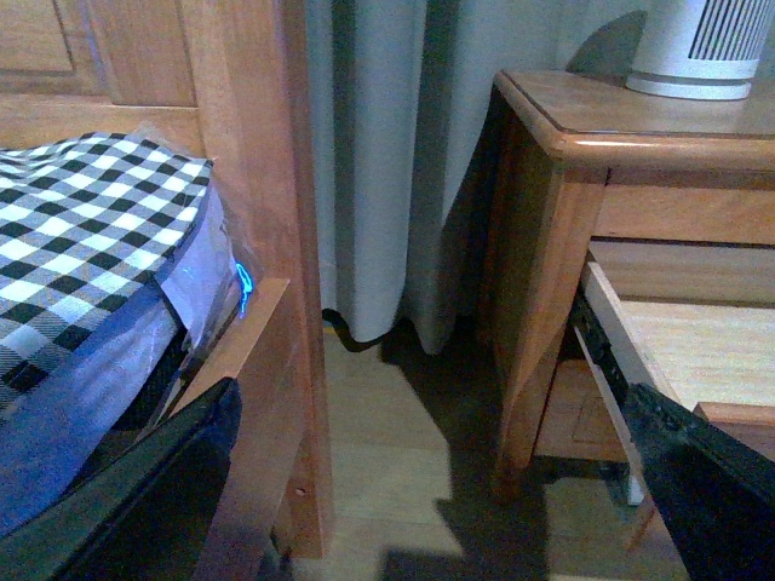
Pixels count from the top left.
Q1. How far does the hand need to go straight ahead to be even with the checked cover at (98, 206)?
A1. 0.173m

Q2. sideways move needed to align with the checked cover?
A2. 0.165m to the left

